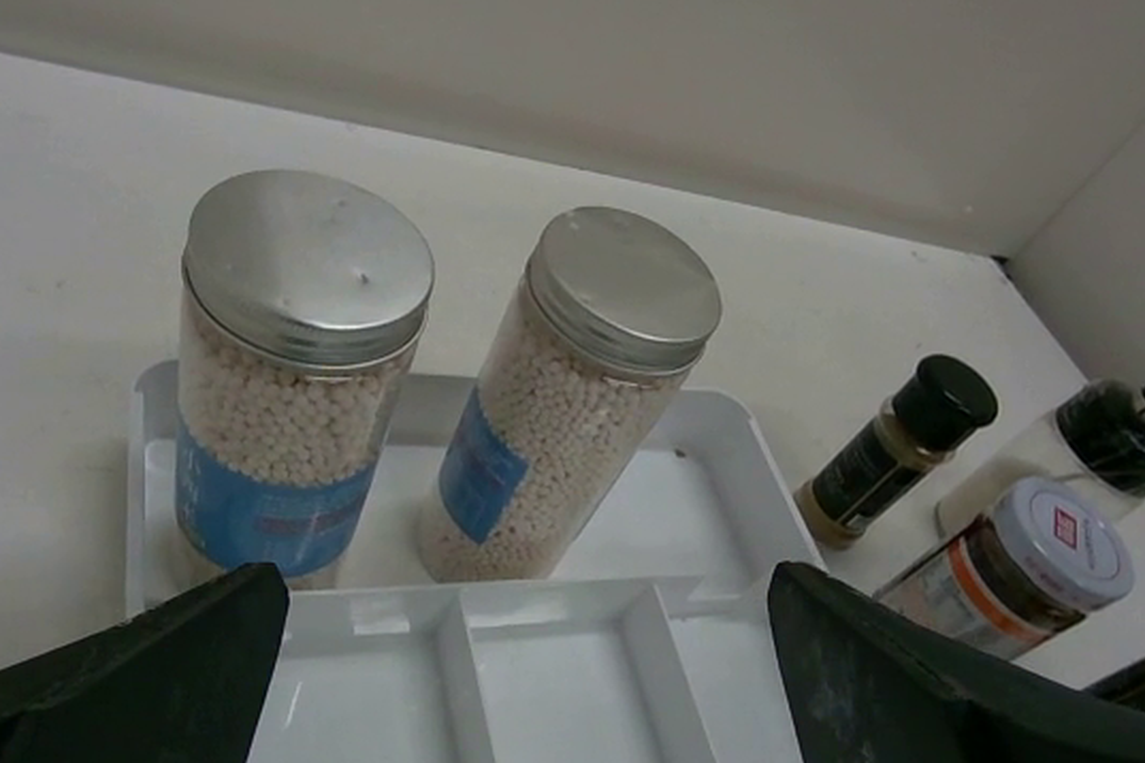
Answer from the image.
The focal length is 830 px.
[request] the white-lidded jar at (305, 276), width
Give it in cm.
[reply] 5.5 centimeters
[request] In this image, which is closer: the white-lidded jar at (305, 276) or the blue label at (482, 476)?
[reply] The white-lidded jar
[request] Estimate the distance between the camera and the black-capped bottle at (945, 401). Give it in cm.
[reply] 35.7 centimeters
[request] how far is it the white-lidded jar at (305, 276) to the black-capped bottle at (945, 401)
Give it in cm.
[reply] 28.2 centimeters
